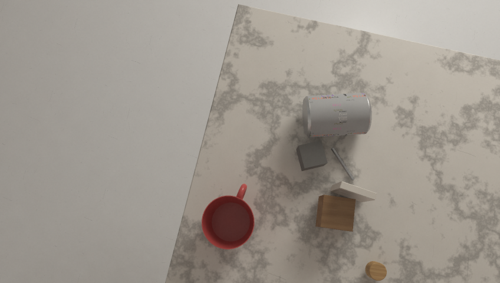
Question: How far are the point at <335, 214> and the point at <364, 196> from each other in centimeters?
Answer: About 5.9 centimetres

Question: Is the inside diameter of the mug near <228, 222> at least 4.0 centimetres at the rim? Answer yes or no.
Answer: Yes

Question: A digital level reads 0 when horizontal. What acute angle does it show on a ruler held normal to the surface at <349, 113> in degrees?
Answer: About 78°

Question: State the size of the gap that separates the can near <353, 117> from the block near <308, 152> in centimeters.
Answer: About 0.8 centimetres

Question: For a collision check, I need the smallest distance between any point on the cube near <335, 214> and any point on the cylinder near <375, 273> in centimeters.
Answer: About 6.7 centimetres

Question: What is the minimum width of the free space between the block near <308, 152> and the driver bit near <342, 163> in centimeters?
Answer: About 2.1 centimetres

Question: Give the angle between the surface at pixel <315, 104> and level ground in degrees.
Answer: About 19°

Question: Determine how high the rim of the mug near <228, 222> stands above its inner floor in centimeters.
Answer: About 8.5 centimetres

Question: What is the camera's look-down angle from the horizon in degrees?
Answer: About 79°

